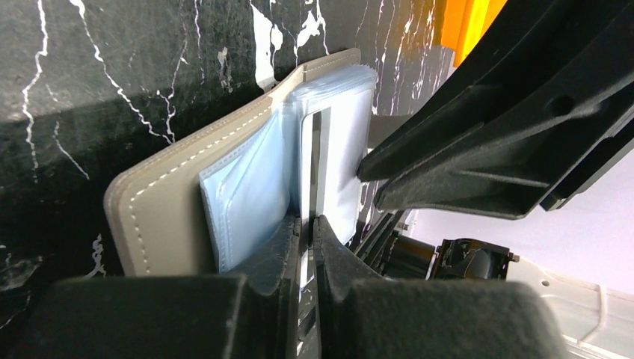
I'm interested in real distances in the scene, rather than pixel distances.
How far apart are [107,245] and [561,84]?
0.533ft

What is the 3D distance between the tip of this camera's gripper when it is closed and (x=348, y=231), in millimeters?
40

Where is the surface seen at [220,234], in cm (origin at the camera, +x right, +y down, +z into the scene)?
(-2.7, 1.5, 9.4)

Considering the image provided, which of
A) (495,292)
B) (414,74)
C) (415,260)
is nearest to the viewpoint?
(495,292)

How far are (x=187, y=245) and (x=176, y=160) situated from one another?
0.024 metres

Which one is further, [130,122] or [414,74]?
[414,74]

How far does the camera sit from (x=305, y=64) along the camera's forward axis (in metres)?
0.136

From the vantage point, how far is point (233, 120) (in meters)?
0.097

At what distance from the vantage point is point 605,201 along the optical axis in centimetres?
53.5

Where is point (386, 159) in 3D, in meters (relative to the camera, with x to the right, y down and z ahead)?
(0.037, -0.011, 0.161)

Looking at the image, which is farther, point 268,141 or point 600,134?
point 600,134

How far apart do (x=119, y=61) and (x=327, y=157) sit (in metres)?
0.082

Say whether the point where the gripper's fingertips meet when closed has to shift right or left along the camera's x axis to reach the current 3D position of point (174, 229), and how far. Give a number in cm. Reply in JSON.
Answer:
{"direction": "left", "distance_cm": 3.3}

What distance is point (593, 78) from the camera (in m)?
0.116

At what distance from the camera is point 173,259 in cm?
8.5

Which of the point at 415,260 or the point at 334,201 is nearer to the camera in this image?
the point at 334,201

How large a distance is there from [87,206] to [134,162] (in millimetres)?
15

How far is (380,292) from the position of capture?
3.3cm

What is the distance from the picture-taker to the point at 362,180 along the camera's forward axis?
16.8 cm

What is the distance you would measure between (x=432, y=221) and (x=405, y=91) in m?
0.462

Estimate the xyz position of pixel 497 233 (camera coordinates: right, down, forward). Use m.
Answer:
(0.375, 0.103, 0.646)

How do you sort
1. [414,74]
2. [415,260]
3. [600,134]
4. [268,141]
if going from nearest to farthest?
[268,141], [600,134], [414,74], [415,260]

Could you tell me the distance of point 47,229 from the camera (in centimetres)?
6.8

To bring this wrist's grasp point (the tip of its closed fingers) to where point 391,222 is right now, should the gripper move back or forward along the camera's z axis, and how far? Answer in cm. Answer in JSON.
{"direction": "forward", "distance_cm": 30.3}

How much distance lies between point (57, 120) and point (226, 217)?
47mm

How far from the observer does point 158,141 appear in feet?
0.282

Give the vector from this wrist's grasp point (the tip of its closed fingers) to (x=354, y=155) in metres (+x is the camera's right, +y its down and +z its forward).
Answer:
(0.023, -0.031, 0.007)
